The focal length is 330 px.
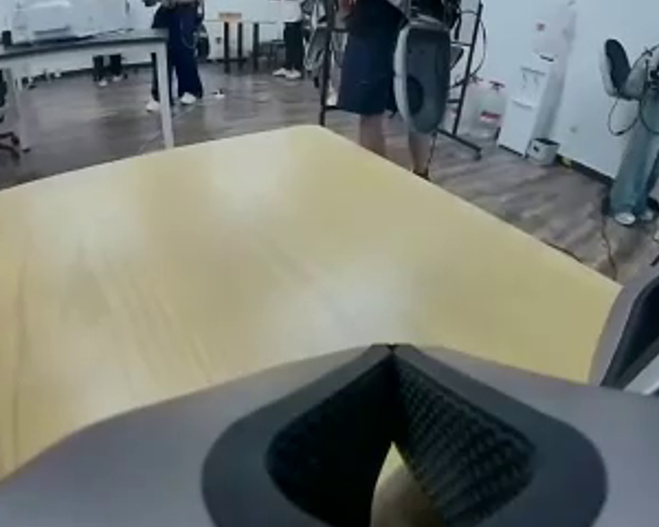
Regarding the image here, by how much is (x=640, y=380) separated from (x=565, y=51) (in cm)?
292.5

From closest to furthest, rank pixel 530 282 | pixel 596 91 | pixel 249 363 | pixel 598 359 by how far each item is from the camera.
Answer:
pixel 598 359 < pixel 249 363 < pixel 530 282 < pixel 596 91

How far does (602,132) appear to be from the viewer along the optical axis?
1886 mm

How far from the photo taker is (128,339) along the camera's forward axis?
0.200m

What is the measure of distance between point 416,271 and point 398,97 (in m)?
1.054

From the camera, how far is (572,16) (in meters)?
1.640

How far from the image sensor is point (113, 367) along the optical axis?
18.5 centimetres

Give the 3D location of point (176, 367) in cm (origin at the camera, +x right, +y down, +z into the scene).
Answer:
(-8.7, 6.1, 18.9)

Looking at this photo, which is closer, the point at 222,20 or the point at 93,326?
the point at 93,326

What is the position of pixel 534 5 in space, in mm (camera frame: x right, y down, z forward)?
(1671, -2097, 1863)

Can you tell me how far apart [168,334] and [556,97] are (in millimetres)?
3006

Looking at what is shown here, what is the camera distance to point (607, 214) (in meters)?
1.748

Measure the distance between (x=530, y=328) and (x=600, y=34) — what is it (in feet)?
9.389

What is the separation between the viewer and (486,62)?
2.455 meters

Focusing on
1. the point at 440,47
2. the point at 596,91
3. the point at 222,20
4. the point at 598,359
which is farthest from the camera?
the point at 222,20

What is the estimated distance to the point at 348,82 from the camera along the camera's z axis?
1192mm

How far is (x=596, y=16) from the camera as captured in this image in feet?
4.983

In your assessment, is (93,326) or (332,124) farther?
(332,124)

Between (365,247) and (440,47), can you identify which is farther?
(440,47)

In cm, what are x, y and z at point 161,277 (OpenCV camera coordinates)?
(-12.3, 1.4, 24.1)

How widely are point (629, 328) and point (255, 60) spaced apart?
5.051m

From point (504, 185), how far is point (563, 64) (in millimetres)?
1218

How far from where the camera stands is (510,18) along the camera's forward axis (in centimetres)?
208.3
